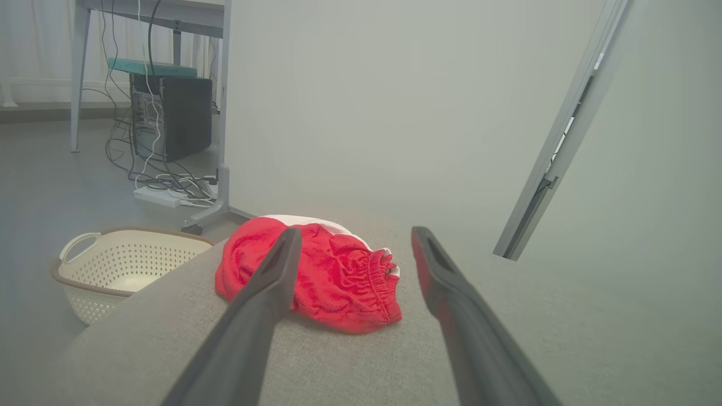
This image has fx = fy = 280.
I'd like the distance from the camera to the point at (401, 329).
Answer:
28.4 cm
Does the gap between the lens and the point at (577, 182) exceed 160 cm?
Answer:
No
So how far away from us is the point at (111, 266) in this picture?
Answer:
69.2 cm
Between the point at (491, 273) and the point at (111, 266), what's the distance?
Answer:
88.3 cm
